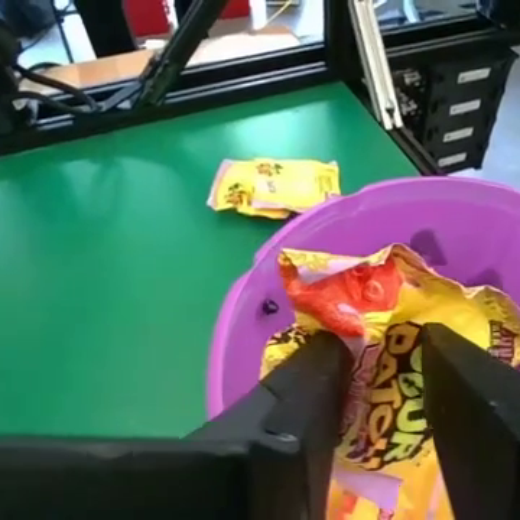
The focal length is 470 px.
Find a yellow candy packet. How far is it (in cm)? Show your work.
Position in the image: (270, 188)
Opposite edges: (211, 188), (340, 188)
Span in the image = 340 − 211 = 129 px
Physical span ≈ 10.9 cm
Distance from the camera = focal length × physical span / span in the image = 470 × 10.9 / 129 = 39.7 cm
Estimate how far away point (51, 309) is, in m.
0.333
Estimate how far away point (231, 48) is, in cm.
56.4
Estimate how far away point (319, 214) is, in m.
0.206
